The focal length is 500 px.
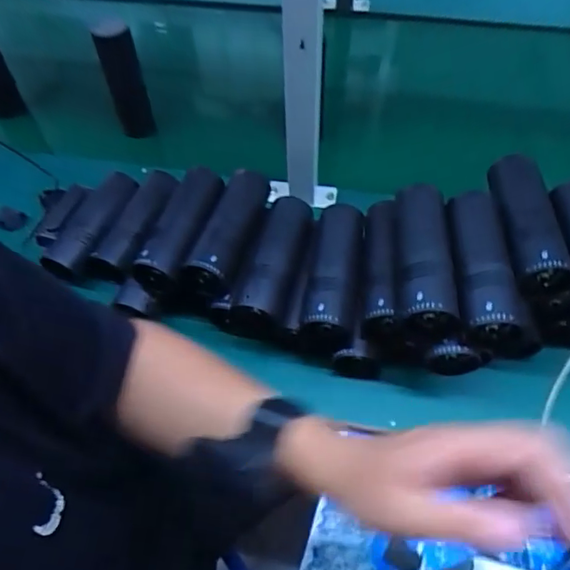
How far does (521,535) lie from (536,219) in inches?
13.68

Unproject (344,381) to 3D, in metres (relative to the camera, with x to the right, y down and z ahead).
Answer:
(0.069, 0.113, 0.580)

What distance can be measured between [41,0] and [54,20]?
5.7 centimetres

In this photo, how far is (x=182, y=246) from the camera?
1.843 feet

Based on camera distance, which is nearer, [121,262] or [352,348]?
[352,348]

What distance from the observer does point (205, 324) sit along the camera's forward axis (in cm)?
60.1

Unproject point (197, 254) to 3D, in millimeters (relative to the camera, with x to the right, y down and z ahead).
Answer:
(-96, -34, 543)

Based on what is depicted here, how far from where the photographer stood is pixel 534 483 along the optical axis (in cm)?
25.7

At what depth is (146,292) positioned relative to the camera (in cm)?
58.1

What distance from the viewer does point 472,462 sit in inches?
10.58

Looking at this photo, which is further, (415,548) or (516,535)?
(415,548)

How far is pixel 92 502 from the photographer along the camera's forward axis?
37.2 cm

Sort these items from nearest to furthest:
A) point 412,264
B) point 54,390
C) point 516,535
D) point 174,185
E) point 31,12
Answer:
point 516,535 < point 54,390 < point 412,264 < point 174,185 < point 31,12

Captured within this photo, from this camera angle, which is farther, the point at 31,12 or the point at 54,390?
the point at 31,12

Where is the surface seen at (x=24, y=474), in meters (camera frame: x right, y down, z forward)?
(-0.158, 0.115, 0.301)

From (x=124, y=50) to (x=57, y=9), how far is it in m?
0.562

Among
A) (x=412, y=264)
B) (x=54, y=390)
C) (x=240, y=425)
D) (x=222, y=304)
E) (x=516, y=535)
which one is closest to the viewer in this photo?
(x=516, y=535)

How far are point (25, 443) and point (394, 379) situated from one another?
1.279 feet

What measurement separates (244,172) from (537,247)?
0.338 m

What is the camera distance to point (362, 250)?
1.903ft

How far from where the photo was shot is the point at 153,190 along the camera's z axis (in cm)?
65.6

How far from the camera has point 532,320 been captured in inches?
19.93

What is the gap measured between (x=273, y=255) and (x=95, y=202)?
0.274 meters
